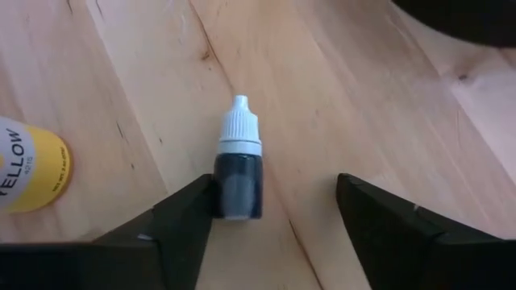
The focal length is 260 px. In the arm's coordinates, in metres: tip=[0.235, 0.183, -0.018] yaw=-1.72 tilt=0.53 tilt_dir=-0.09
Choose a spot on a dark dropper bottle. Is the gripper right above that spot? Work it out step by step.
Dark dropper bottle: at (238, 168)
Spot straight below the gripper: (282, 187)
Offset right in the image ≈ -0.016 m
Offset up in the image ≈ 0.007 m
Image right, in the arm's axes = (cos(yaw), sin(yaw)) = (cos(-1.72), sin(-1.72)) = (-0.149, -0.989)
Image up, in the arm's axes = (-sin(yaw), cos(yaw)) = (0.989, -0.149)
Move = offset right * image right + offset up * image up = -0.016 * (-0.149, -0.989) + 0.007 * (0.989, -0.149) = (0.009, 0.015) m
New position = tip + move = (0.235, 0.183) + (0.009, 0.015) = (0.244, 0.198) m
Length of the move = sqrt(0.009^2 + 0.015^2) = 0.017 m
Lined up (within 0.02 m)? 0.017 < 0.02, so yes
